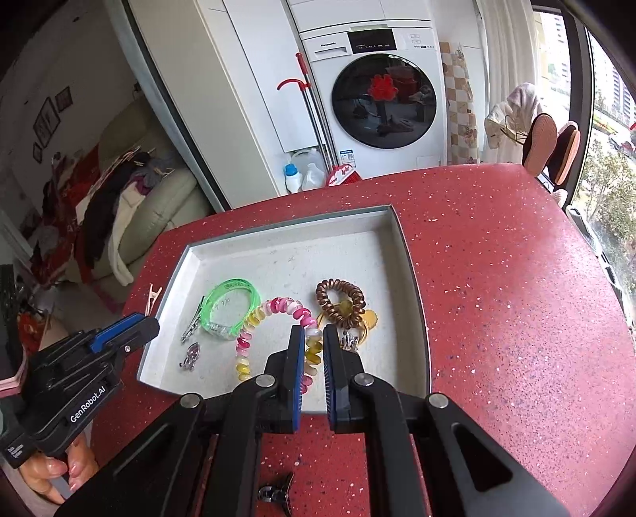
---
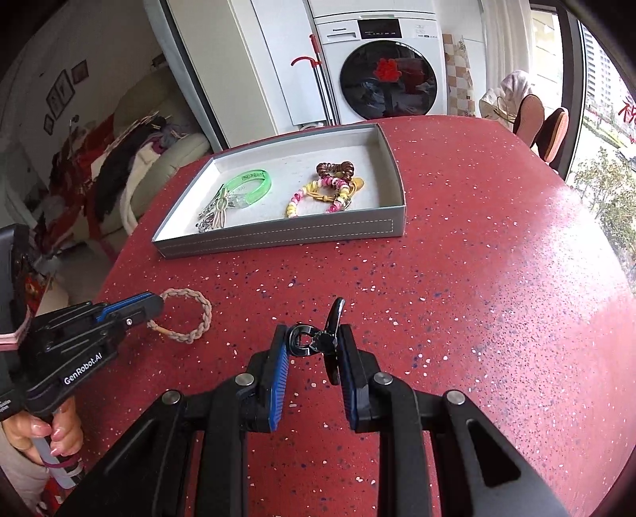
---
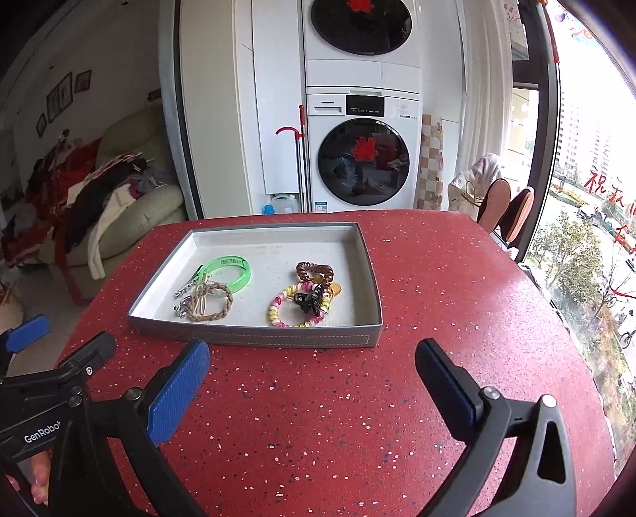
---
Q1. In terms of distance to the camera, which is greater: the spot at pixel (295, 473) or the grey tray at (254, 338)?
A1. the grey tray at (254, 338)

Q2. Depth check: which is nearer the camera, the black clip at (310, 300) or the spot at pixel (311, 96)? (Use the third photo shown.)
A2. the black clip at (310, 300)

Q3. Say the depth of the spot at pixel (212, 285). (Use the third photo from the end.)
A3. around 31.1 centimetres

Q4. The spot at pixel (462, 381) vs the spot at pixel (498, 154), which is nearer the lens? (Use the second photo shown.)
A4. the spot at pixel (462, 381)

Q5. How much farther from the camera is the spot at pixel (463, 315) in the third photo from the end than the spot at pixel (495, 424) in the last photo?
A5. 14.9 centimetres

